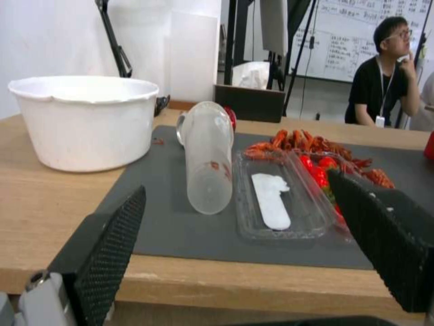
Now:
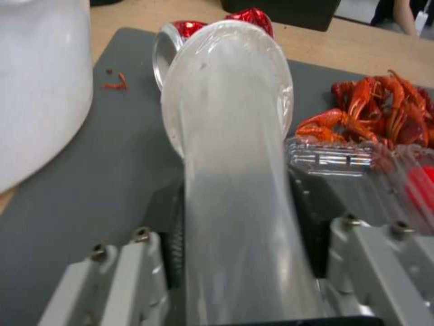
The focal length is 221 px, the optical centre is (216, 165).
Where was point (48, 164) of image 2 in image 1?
[136, 161]
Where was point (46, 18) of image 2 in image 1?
[148, 104]
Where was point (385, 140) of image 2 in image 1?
[285, 150]
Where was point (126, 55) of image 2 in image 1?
[162, 133]
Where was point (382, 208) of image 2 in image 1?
[279, 171]
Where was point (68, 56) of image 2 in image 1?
[150, 119]
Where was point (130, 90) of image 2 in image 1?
[166, 143]
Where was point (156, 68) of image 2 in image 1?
[178, 131]
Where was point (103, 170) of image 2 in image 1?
[157, 163]
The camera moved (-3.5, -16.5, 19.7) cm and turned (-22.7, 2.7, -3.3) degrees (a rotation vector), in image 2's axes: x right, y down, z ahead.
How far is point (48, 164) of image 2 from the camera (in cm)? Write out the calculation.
In image 1: (136, 161)
Lens distortion: small
With the camera's turn undone = (136, 161) rotated by (22.7, -2.7, 3.3) degrees = (118, 61)
Shift in y = 61 - 164 = -103 px
Pixels from centre = 61 - 165 = -104 px
Depth = (focal length * move down - pixels from centre * move ahead) / shift = (221 * (-16.5) - (-104) * 19.7) / (-103) = (-3646.5 - (-2048.8)) / (-103) = -1597.7 / (-103) = 15.5 cm
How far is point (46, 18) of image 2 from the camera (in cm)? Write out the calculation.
In image 1: (148, 104)
Lens distortion: small, but non-square pixels can throw off triangulation
Estimated depth ≈ 11.3 cm
